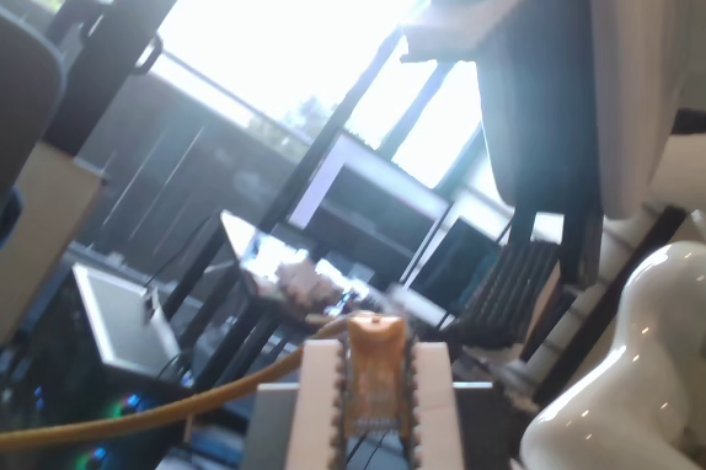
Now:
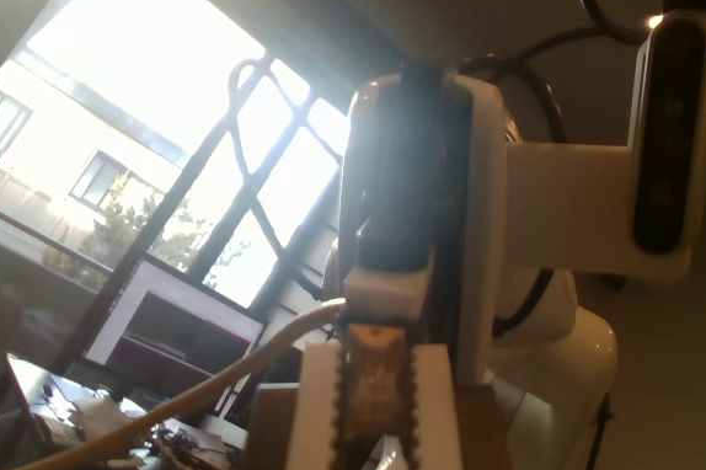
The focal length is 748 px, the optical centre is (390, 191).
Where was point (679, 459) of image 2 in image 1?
out of view
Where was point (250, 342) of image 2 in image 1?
[434, 221]
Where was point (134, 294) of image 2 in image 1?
[332, 166]
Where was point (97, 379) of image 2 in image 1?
[299, 240]
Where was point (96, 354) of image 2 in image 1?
[298, 219]
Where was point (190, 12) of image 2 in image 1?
out of view
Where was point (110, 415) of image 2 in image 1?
[308, 273]
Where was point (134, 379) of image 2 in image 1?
[330, 243]
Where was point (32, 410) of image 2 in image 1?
[242, 264]
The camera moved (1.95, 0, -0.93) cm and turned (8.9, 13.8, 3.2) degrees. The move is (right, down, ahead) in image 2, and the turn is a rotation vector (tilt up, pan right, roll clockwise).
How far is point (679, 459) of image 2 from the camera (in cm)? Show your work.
Match in image 1: out of view, so can't triangulate
Estimated depth: about 233.8 cm
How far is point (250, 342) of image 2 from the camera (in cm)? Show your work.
Match in image 1: (434, 221)
Lens distortion: small
With the camera's turn undone = (434, 221) rotated by (-8.9, -13.8, -3.2) degrees = (256, 343)
Shift in x = 256 - 250 = 6 px, too small to triangulate
Estimated depth: about 219.3 cm
